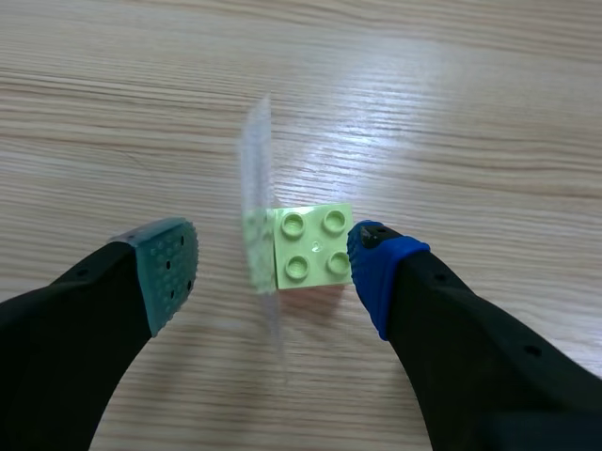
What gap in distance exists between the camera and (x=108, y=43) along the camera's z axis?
19.9cm

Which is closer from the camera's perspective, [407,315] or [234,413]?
[407,315]

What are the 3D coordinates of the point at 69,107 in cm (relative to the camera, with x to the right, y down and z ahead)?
(-12.4, -6.1, 19.0)

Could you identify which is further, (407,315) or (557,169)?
(557,169)

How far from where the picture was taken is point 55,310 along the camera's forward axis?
0.257 feet

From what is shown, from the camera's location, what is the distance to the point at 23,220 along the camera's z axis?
0.177 m

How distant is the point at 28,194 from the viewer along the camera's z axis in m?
0.179

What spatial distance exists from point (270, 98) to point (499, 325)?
6.51 inches

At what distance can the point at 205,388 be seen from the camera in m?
0.168

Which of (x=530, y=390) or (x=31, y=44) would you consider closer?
(x=530, y=390)

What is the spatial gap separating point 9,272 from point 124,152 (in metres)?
0.078

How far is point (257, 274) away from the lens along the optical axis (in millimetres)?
180

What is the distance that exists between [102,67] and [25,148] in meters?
0.058

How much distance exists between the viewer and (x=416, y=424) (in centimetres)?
17.2

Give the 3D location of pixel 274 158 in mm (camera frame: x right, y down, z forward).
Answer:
(-17, -34, 194)

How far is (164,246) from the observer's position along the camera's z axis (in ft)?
0.396

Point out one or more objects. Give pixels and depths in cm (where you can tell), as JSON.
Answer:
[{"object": "clear upright plate", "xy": [256, 178]}, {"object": "small light-green studded brick", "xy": [312, 246], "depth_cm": 15.9}]

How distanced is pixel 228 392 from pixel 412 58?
8.06 inches
